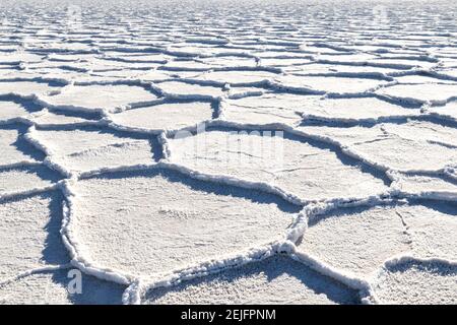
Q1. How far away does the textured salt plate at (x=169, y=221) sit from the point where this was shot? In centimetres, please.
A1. 439

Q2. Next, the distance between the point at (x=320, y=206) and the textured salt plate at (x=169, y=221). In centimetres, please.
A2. 88

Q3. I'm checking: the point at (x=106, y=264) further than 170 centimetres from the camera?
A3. yep

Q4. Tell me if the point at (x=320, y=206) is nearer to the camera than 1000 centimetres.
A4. yep

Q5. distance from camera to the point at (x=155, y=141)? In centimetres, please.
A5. 565

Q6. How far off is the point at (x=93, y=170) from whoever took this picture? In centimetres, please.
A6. 502

